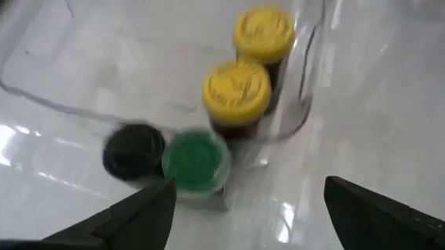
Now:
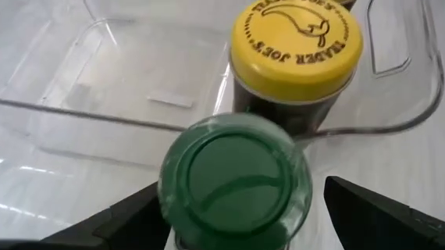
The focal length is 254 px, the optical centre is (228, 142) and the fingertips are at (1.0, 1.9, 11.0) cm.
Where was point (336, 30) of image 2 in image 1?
[253, 86]
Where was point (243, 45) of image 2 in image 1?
[206, 94]
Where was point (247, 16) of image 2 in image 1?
[210, 77]
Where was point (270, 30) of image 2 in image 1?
[220, 85]
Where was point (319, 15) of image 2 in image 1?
[247, 77]
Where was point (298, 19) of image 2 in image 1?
[235, 79]
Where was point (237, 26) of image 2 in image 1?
[204, 83]
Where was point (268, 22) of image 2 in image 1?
[220, 80]
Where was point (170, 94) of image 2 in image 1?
[179, 100]
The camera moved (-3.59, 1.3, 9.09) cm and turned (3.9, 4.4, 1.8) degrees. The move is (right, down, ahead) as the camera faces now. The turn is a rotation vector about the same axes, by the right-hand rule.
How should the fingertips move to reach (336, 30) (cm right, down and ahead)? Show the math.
In image 1: (253, 86)
Lens distortion: small
Without the rotation = (253, 86) rotated by (-3.9, -4.4, -1.8) degrees = (232, 104)
Parallax in x = 232 - 336 = -104 px
Pixels from centre = 232 - 228 = 4 px
Depth = (focal length * move right - pixels from centre * move ahead) / parallax = (254 * (-3.59) - 4 * 9.09) / (-104) = (-911.86 - 36.36) / (-104) = -948.22 / (-104) = 9.1 cm
Right of the camera = (x - centre x) * depth / focal length = (336 - 228) * 9.1 / 254 = 3.9 cm
Down from the camera = (y - centre y) * depth / focal length = (30 - 142) * 9.1 / 254 = -4.0 cm
From the fingertips = (right, down, depth) - fingertips = (3.9, -4.0, 9.1) - (1.0, 1.9, 11.0) = (2.9, -5.9, -1.9) cm
If I closed now, would that point be between the fingertips? no
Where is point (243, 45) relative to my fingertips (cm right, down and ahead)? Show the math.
In image 1: (206, 94)
Lens distortion: small
Without the rotation = (206, 94) rotated by (-3.9, -4.4, -1.8) degrees = (185, 112)
Parallax in y = 112 - 45 = 67 px
Pixels from centre = 112 - 142 = -30 px
Depth = (focal length * move down - pixels from centre * move ahead) / parallax = (254 * 1.3 - (-30) * 9.09) / 67 = (330.2 - (-272.7)) / 67 = 602.9 / 67 = 9.0 cm
Right of the camera = (x - centre x) * depth / focal length = (243 - 228) * 9.0 / 254 = 0.5 cm
Down from the camera = (y - centre y) * depth / focal length = (45 - 142) * 9.0 / 254 = -3.4 cm
From the fingertips = (right, down, depth) - fingertips = (0.5, -3.4, 9.0) - (1.0, 1.9, 11.0) = (-0.5, -5.3, -2.0) cm
If I closed now, would that point be between the fingertips? no
